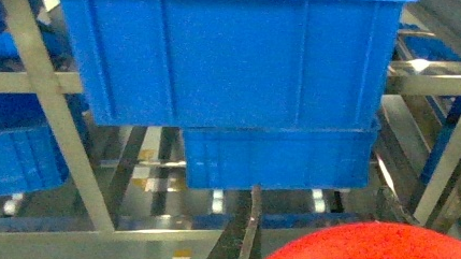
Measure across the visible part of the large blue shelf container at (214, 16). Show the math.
Real span ≈ 31.8 cm
Endpoints: (65, 13), (398, 21)
Apparent span = √((398 − 65)² + (21 − 13)²) = 333 px
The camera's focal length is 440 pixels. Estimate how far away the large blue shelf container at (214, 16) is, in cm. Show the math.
Distance = focal length × real span / apparent span = 440 × 31.8 / 333 = 42.0 cm
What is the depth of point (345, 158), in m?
0.96
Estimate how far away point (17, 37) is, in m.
0.56
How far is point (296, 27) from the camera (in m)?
0.42
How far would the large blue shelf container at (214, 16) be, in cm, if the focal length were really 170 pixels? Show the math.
Distance = focal length × real span / apparent span = 170 × 31.8 / 333 = 16.2 cm
